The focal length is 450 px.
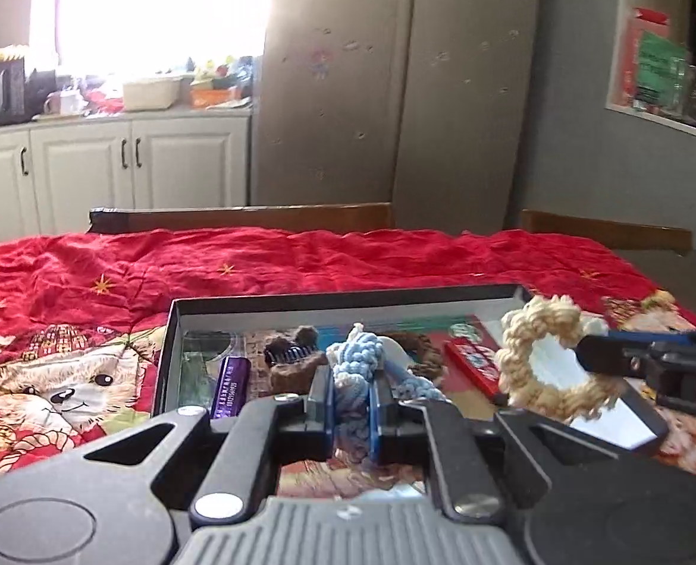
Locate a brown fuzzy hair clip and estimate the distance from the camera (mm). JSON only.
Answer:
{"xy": [293, 361], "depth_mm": 291}

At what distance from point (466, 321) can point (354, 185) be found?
1.06 meters

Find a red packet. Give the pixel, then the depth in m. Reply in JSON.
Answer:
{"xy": [469, 364], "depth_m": 0.336}

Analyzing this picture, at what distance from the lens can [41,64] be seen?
1390 mm

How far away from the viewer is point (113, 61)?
168.0cm

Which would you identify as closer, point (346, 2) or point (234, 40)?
point (346, 2)

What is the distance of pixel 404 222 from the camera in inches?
58.62

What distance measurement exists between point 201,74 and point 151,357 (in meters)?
1.65

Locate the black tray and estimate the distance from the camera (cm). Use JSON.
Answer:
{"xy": [344, 302], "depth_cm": 37.1}

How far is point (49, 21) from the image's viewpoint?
146.1 cm

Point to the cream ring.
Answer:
[546, 364]

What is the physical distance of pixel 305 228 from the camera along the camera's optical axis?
0.65 metres

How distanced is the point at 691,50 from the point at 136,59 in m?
2.22

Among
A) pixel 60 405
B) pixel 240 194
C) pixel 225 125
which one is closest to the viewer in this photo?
pixel 60 405

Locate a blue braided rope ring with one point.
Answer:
(356, 364)

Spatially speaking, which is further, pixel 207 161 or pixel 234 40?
pixel 234 40

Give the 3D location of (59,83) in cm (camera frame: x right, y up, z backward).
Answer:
(-128.2, 87.2, -150.6)

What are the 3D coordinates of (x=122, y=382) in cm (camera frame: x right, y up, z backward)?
(-16.8, -7.5, -29.4)

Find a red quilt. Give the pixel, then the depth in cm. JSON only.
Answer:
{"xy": [248, 263], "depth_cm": 46.9}

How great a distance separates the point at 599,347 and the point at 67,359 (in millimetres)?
368

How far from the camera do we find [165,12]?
1635mm

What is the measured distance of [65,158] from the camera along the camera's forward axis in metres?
1.42

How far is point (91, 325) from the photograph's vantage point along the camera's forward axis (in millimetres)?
346
